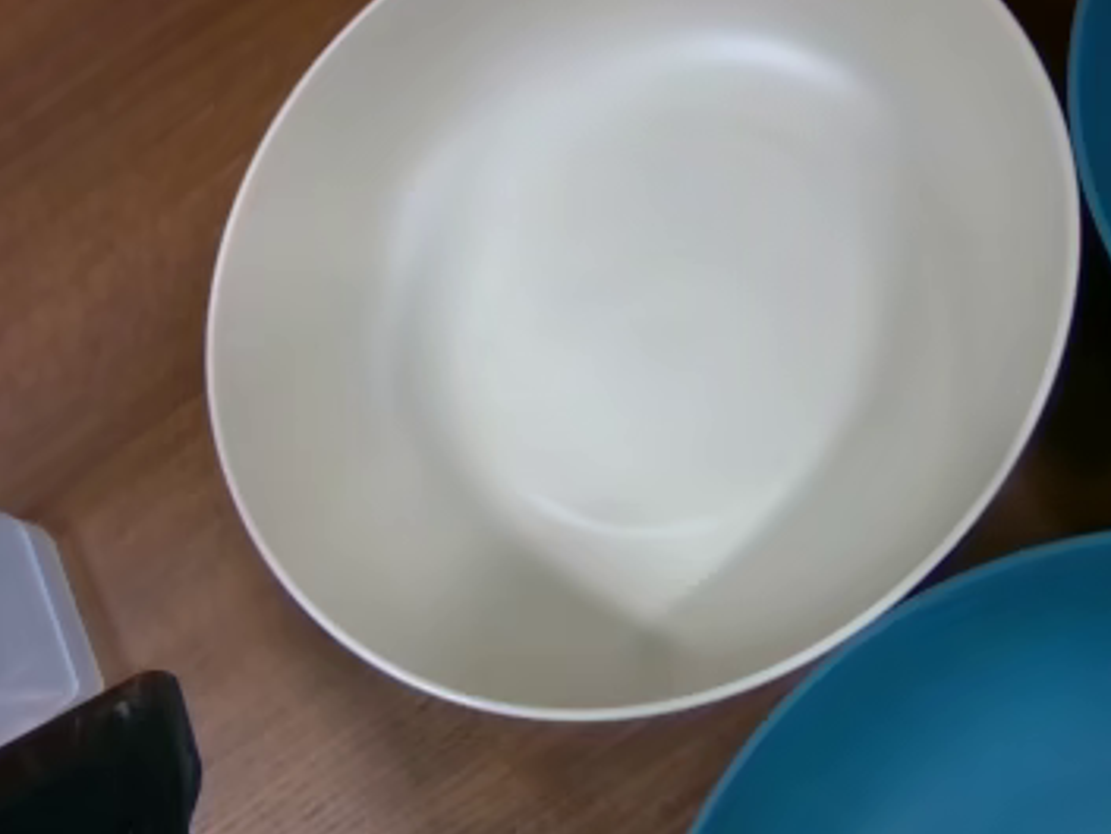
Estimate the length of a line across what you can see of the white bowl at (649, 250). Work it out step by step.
Physical size ≈ 20.0 cm
Edge pixels: (262, 547), (1024, 39)
Apparent size = sqrt((1024 - 262)^2 + (547 - 39)^2) = 916 px
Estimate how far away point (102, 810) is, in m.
0.08
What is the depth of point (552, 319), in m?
0.28
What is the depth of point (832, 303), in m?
0.26
